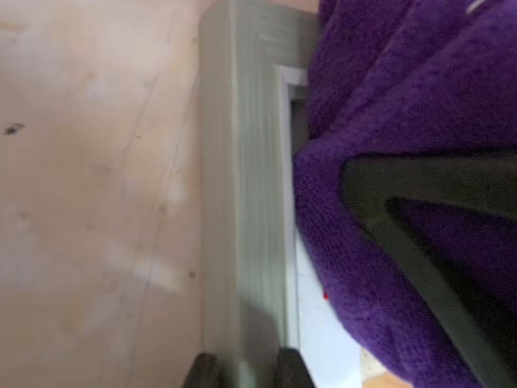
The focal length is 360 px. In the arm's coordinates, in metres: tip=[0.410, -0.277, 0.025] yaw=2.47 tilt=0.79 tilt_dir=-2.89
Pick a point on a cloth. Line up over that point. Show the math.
Cloth: pixel (419, 99)
Where the gripper would land: (241, 368)
Error right in the image: about 0.024 m
Error up in the image: about 0.063 m
Image right, in the arm's axes = (cos(yaw), sin(yaw)) = (cos(2.47), sin(2.47)) = (-0.783, 0.622)
Image up, in the arm's axes = (-sin(yaw), cos(yaw)) = (-0.622, -0.783)
Move = error right * image right + error up * image up = 0.024 * (-0.783, 0.622) + 0.063 * (-0.622, -0.783) = (-0.058, -0.034) m
Target = tip + move = (0.410, -0.277) + (-0.058, -0.034) = (0.352, -0.311) m
Length of the move = sqrt((-0.058)^2 + (-0.034)^2) = 0.067 m
Lined up before moving (within 0.02 m)? 0.067 >= 0.02, so no
